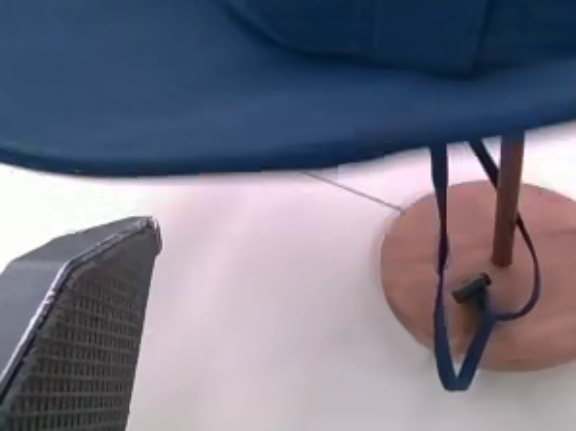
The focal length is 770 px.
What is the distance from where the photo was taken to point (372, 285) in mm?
434

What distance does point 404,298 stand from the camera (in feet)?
1.36

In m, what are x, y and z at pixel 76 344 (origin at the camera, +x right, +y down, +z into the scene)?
(-0.021, 0.013, 0.076)

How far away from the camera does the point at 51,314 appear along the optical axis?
0.07 meters

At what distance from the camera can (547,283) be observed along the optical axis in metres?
0.42

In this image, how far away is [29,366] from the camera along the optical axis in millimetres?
67

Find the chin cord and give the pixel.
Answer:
(464,294)

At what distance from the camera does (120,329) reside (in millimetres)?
90

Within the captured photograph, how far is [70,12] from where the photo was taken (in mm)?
242

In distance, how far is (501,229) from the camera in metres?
0.40
